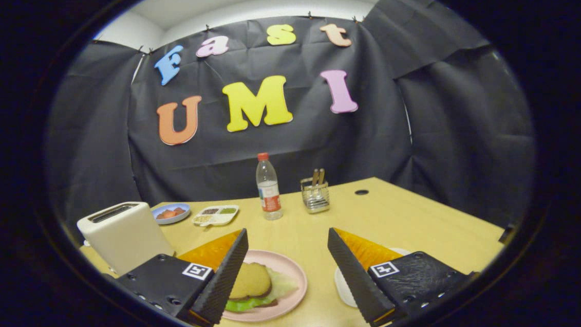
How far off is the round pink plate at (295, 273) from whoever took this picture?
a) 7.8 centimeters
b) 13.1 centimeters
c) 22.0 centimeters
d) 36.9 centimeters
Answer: c)
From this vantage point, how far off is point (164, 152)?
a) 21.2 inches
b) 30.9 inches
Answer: b)
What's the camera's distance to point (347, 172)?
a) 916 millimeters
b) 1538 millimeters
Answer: a)
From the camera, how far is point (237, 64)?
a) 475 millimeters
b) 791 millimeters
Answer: b)
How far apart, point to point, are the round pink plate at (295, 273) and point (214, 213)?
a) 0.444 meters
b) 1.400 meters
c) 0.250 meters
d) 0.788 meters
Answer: a)
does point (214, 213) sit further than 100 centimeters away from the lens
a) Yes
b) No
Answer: b)
